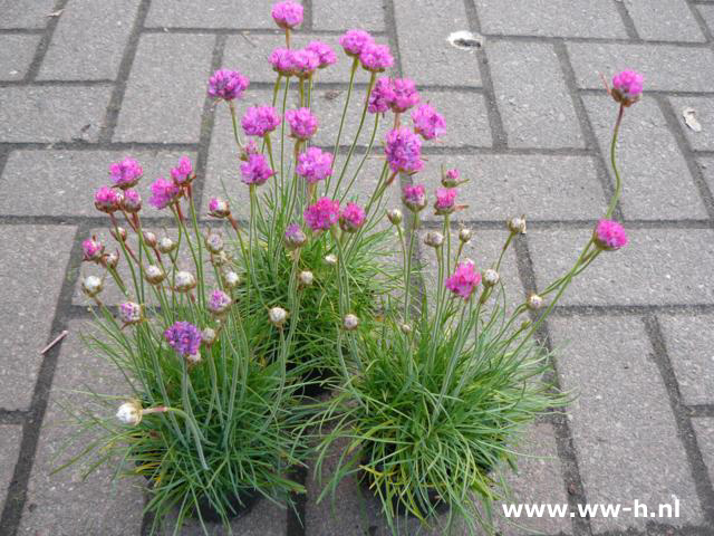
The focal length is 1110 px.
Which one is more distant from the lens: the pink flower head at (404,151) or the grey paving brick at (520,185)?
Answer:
the grey paving brick
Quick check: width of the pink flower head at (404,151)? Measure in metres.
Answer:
about 0.025 metres
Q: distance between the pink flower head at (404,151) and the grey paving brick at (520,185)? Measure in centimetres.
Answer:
about 43.7 centimetres
